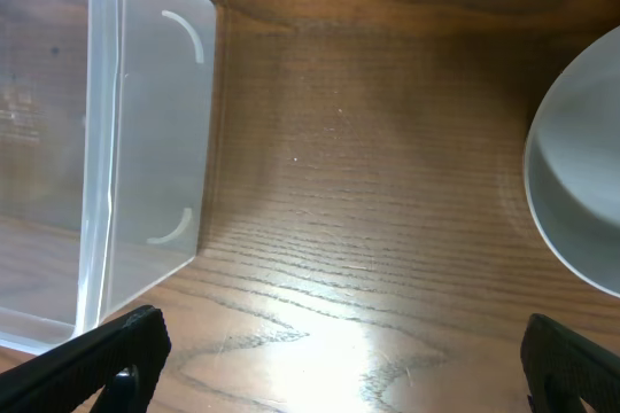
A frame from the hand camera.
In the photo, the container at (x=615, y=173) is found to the right of the gripper.
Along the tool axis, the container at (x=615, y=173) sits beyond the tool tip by 10.8 cm.
